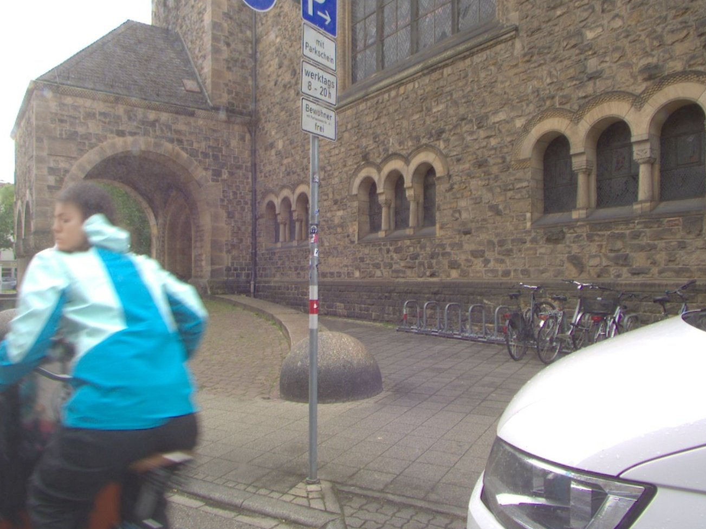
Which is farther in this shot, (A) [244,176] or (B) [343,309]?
(A) [244,176]

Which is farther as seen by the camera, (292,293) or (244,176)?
(244,176)

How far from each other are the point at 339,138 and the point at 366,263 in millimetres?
10318

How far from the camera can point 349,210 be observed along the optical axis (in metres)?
14.9

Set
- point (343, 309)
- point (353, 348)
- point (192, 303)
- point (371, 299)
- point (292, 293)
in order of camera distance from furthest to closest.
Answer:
point (292, 293) → point (343, 309) → point (371, 299) → point (353, 348) → point (192, 303)

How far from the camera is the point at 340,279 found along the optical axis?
15.0 metres

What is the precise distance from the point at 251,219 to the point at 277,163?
7.58 ft

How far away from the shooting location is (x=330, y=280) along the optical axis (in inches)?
605

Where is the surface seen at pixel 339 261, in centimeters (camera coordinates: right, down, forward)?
(-37, -8, 1516)

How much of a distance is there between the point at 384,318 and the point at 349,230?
286 centimetres

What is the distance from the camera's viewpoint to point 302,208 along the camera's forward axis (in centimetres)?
1720

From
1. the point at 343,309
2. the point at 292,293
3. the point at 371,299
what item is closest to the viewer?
the point at 371,299

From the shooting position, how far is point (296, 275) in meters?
17.0

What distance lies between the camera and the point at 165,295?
63.5 inches

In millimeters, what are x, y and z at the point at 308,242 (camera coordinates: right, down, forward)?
(-1415, -686, 16921)

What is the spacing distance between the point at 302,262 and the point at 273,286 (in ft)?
5.99

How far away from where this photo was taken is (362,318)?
14.1 m

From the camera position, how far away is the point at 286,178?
17.6 m

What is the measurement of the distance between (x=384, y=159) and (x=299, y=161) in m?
4.32

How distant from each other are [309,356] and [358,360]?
0.59 metres

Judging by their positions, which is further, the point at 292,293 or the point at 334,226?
the point at 292,293

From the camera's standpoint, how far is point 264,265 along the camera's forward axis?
18704mm

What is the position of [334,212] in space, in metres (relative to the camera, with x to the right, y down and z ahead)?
(-0.55, -1.44, 15.39)
